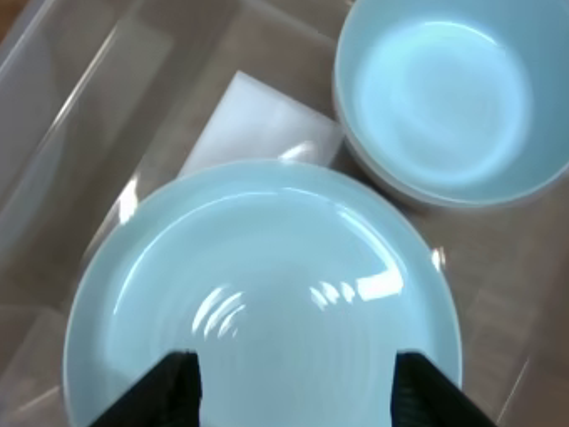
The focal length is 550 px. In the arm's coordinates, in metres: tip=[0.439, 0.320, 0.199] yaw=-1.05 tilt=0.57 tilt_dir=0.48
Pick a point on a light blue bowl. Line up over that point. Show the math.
Light blue bowl: pixel (471, 71)
Going straight down, the gripper lands at: (278, 306)
Gap right in the image ~ 0.097 m
Gap up in the image ~ 0.119 m
Image right, in the arm's axes = (cos(yaw), sin(yaw)) = (cos(-1.05), sin(-1.05)) = (0.498, -0.867)
Image up, in the arm's axes = (-sin(yaw), cos(yaw)) = (0.867, 0.498)
Move = gap right * image right + gap up * image up = 0.097 * (0.498, -0.867) + 0.119 * (0.867, 0.498) = (0.151, -0.025) m
Goal = tip + move = (0.439, 0.320) + (0.151, -0.025) = (0.590, 0.295) m
Length of the move = sqrt(0.151**2 + (-0.025)**2) = 0.153 m
Lined up before moving (within 0.02 m)? 0.153 >= 0.02, so no
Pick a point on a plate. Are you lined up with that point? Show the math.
Plate: pixel (263, 270)
Going straight down, the gripper lands at: (278, 306)
Gap right in the image ~ -0.008 m
Gap up in the image ~ 0.018 m
Image right, in the arm's axes = (cos(yaw), sin(yaw)) = (cos(-1.05), sin(-1.05)) = (0.498, -0.867)
Image up, in the arm's axes = (-sin(yaw), cos(yaw)) = (0.867, 0.498)
Move = gap right * image right + gap up * image up = -0.008 * (0.498, -0.867) + 0.018 * (0.867, 0.498) = (0.012, 0.016) m
Goal = tip + move = (0.439, 0.320) + (0.012, 0.016) = (0.451, 0.336) m
Length of the move = sqrt(0.012**2 + 0.016**2) = 0.02000 m
Lined up (within 0.02 m)? 0.02000 >= 0.02, so no
